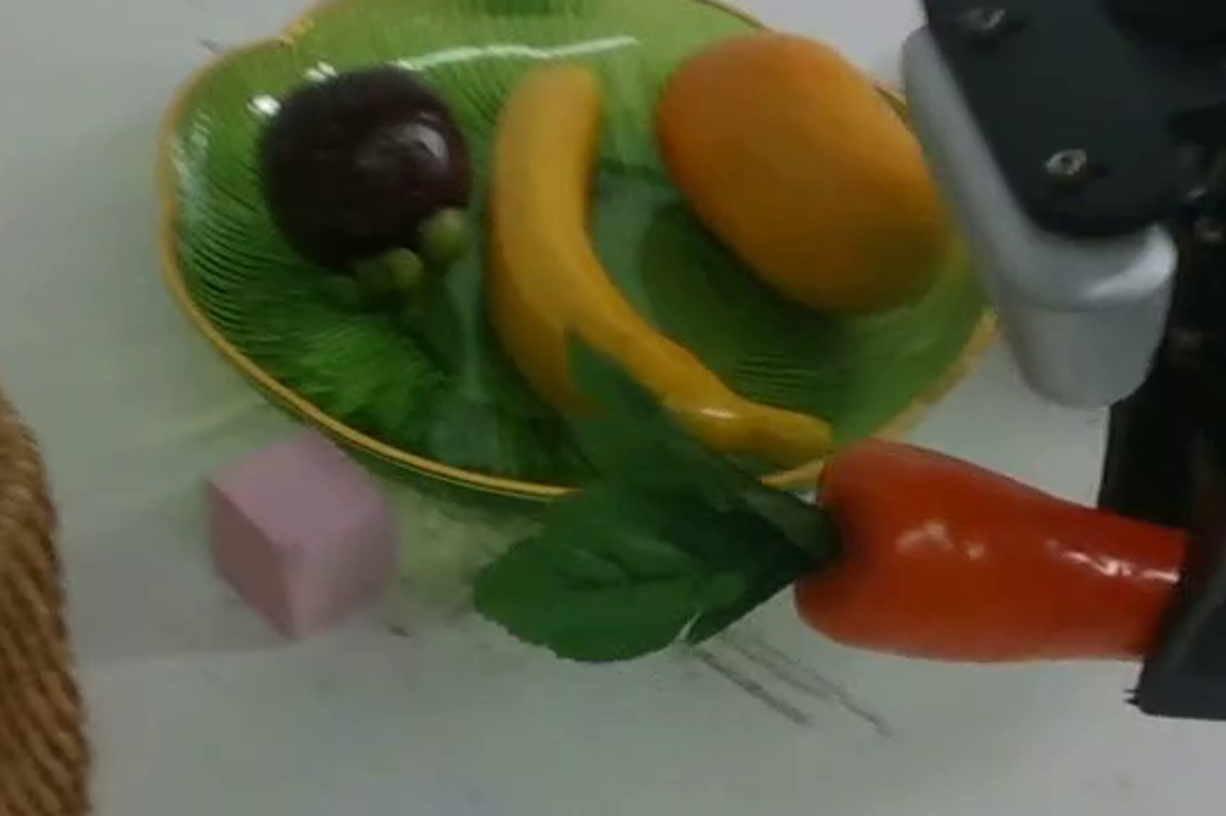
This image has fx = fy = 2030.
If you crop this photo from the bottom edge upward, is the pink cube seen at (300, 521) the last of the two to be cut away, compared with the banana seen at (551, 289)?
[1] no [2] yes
[1] no

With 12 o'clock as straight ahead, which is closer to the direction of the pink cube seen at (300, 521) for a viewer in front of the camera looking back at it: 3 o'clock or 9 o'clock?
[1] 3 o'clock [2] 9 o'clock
[1] 3 o'clock

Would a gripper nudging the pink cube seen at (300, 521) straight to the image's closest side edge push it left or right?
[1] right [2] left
[2] left

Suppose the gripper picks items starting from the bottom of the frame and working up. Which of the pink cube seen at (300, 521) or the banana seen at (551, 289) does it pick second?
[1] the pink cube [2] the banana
[2] the banana

